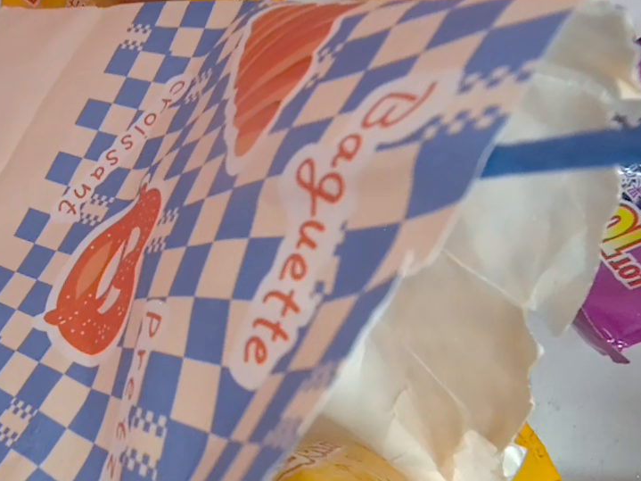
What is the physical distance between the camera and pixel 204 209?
0.395 ft

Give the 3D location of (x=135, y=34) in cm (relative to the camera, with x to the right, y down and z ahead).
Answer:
(-7.5, -7.8, 23.6)

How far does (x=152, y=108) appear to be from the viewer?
0.21 m

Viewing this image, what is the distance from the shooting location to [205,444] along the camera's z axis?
0.09 meters

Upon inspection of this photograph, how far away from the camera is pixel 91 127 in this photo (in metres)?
0.22

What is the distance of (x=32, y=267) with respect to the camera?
7.49 inches

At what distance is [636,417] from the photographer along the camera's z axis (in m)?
0.45

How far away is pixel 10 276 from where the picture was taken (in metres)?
0.19

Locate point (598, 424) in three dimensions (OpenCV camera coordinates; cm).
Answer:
(16.5, 11.1, 44.3)

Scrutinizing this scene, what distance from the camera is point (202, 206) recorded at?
4.79 inches

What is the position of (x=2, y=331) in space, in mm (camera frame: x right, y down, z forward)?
(-103, 28, 175)

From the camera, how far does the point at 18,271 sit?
0.19 metres

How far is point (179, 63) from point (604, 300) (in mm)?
274
